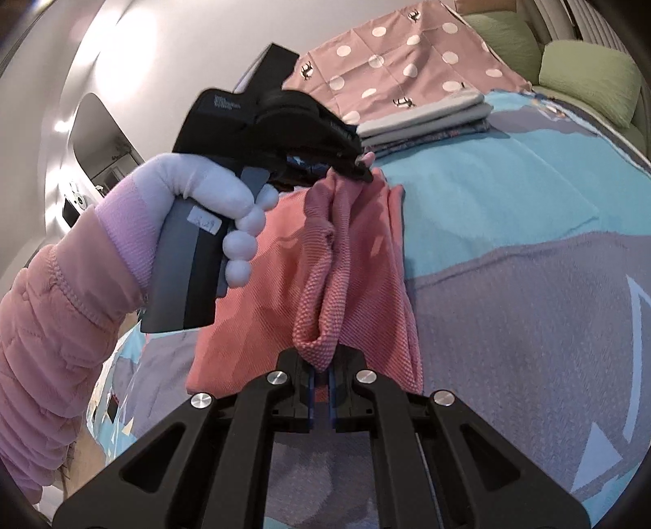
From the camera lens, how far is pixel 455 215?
19.3 cm

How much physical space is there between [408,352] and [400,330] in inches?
0.55

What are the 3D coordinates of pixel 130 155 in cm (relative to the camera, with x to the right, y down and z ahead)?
(-302.1, -173.0, 280.7)

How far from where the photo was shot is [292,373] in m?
0.088

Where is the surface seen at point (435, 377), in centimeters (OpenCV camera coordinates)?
(6.1, 6.0, 11.6)

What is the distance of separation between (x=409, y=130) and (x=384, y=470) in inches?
14.88

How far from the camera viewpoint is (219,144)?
0.123m

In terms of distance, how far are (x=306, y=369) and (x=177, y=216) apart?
0.324 ft

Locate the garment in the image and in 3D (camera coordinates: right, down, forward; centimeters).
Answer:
[358,260], at (2.7, -0.3, 18.3)

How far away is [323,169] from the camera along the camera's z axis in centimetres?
21.9

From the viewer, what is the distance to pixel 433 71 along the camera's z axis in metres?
0.670

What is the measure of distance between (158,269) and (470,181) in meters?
0.271

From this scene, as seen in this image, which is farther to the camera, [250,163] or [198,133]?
[250,163]

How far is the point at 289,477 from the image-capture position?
0.106 metres

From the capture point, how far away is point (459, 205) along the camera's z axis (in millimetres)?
197

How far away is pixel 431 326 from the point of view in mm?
139

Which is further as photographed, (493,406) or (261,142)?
(261,142)

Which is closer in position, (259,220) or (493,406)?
(493,406)
